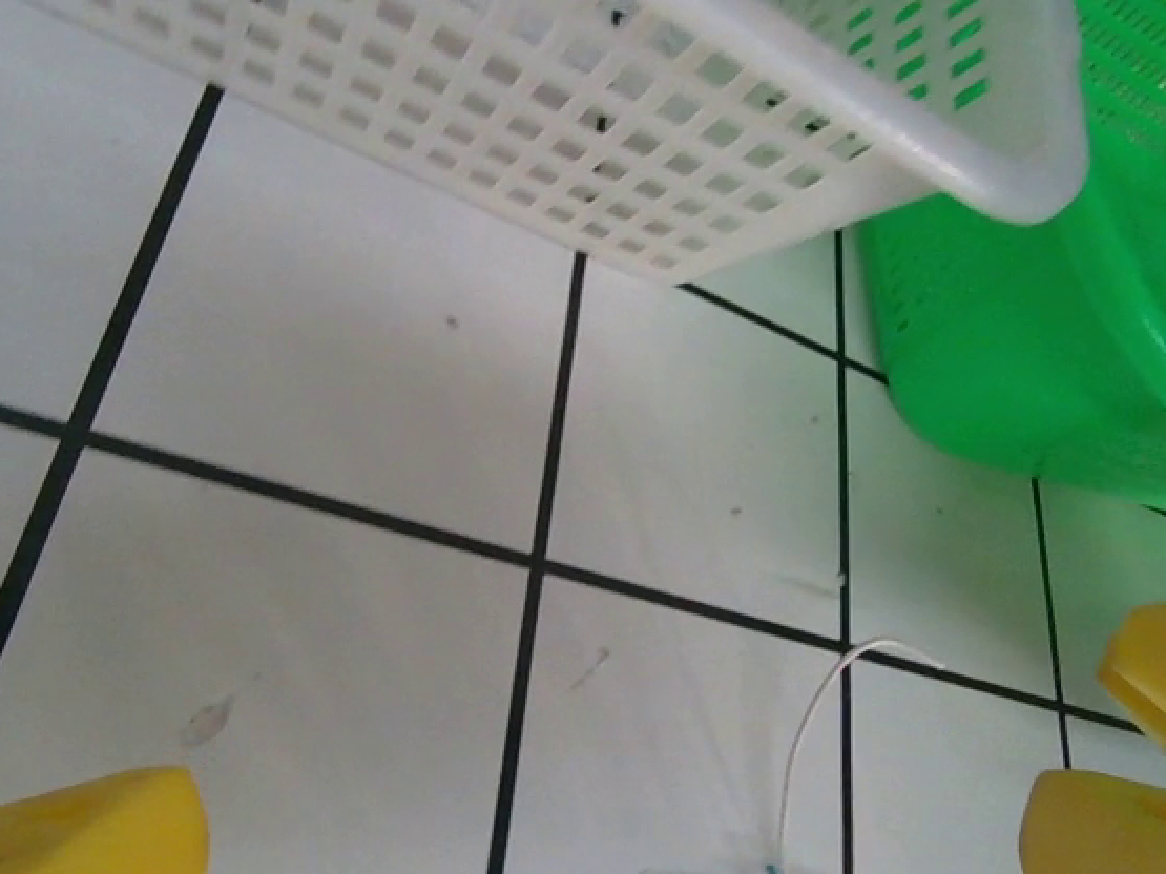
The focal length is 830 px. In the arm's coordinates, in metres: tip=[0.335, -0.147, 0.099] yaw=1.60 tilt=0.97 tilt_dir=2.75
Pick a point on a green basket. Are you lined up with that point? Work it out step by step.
Green basket: pixel (1091, 347)
Going straight down, the gripper lands at: (379, 825)
Error right in the image ~ 0.148 m
Error up in the image ~ 0.116 m
Image right, in the arm's axes = (cos(yaw), sin(yaw)) = (cos(1.60), sin(1.60)) = (-0.029, 1.000)
Image up, in the arm's axes = (-sin(yaw), cos(yaw)) = (-1.000, -0.029)
Move = error right * image right + error up * image up = 0.148 * (-0.029, 1.000) + 0.116 * (-1.000, -0.029) = (-0.120, 0.145) m
New position = tip + move = (0.335, -0.147) + (-0.120, 0.145) = (0.215, -0.002) m
Distance to move = sqrt((-0.120)**2 + 0.145**2) = 0.188 m
Lined up (within 0.02 m)? 0.188 >= 0.02, so no
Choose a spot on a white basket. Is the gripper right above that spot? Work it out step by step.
White basket: pixel (675, 137)
Going straight down, the gripper lands at: (379, 825)
Error right in the image ~ 0.025 m
Error up in the image ~ 0.129 m
Image right, in the arm's axes = (cos(yaw), sin(yaw)) = (cos(1.60), sin(1.60)) = (-0.029, 1.000)
Image up, in the arm's axes = (-sin(yaw), cos(yaw)) = (-1.000, -0.029)
Move = error right * image right + error up * image up = 0.025 * (-0.029, 1.000) + 0.129 * (-1.000, -0.029) = (-0.130, 0.021) m
New position = tip + move = (0.335, -0.147) + (-0.130, 0.021) = (0.205, -0.126) m
Distance to move = sqrt((-0.130)**2 + 0.021**2) = 0.132 m
Lined up (within 0.02 m)? 0.132 >= 0.02, so no
